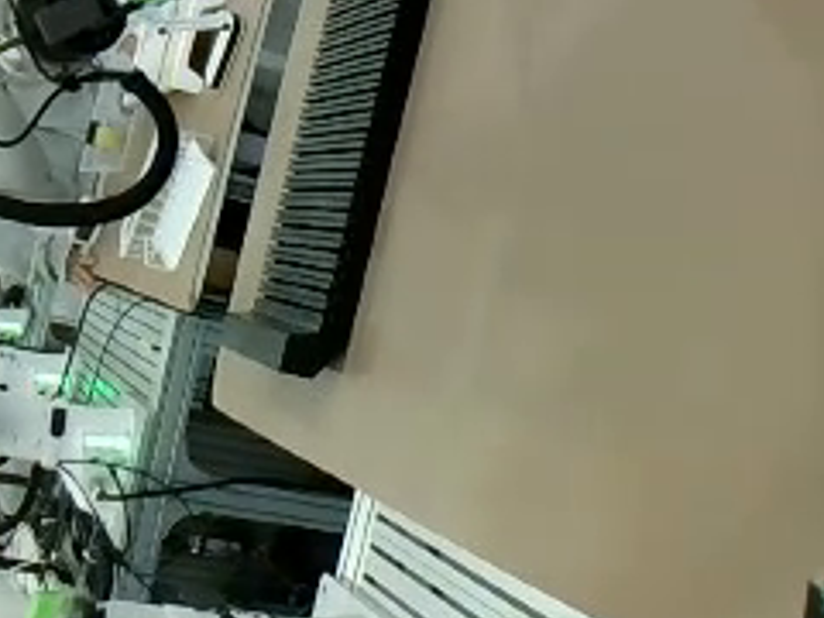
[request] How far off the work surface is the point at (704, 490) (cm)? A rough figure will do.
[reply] Approximately 0 centimeters.
